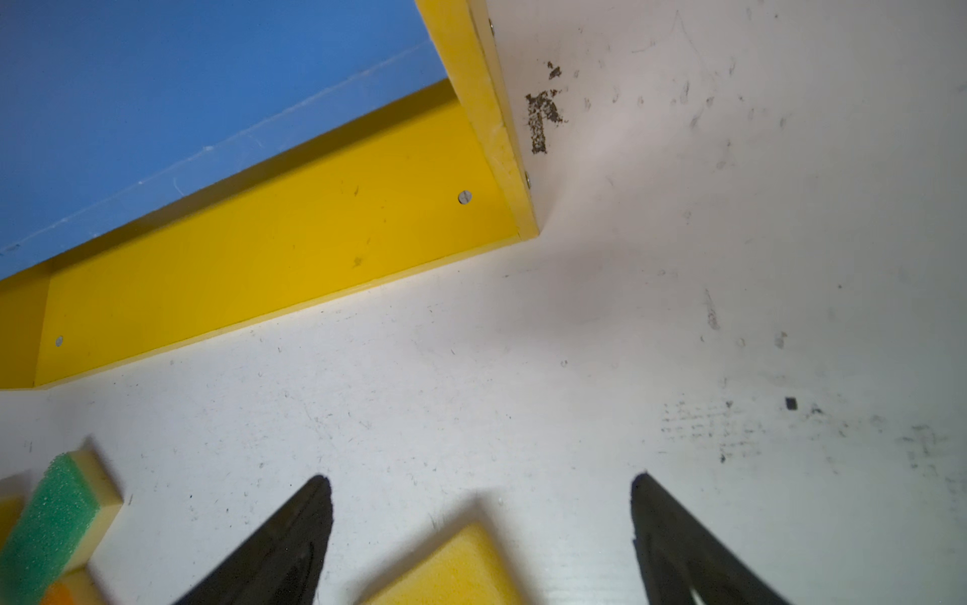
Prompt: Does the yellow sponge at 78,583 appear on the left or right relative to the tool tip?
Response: left

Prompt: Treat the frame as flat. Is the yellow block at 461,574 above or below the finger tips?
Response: below

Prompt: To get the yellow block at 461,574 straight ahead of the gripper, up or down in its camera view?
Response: down

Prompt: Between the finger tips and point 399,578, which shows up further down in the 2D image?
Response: point 399,578

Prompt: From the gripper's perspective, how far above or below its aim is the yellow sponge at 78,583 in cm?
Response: down: 22.0 centimeters

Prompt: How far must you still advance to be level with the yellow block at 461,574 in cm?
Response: 3.4 centimeters

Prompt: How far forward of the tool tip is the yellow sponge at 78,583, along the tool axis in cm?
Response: 8.5 centimeters

